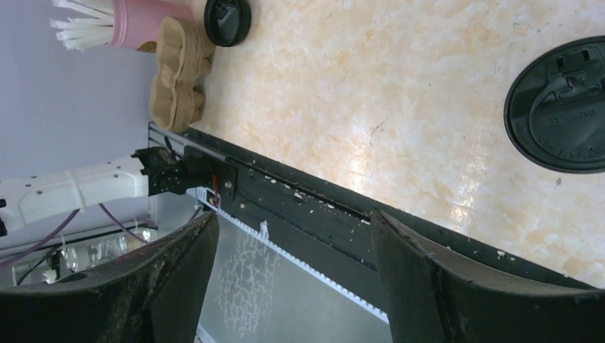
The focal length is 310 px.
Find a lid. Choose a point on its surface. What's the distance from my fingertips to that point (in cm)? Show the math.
Where the fingertips would meet: pixel (294, 216), depth ≈ 14.9 cm
Lid: pixel (555, 98), depth ≈ 20.6 cm
Forward = object depth - fingertip depth = 20.6 - 14.9 = 5.7 cm
Right of the fingertips ≈ 17.5 cm
Down from the fingertips ≈ -7.1 cm
Straight-line distance = sqrt(forward^2 + right^2 + down^2) = sqrt(5.7^2 + 17.5^2 + (-7.1)^2) = 19.7 cm
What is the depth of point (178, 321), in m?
0.100
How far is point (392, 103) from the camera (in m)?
0.385
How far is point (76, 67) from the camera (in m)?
0.697
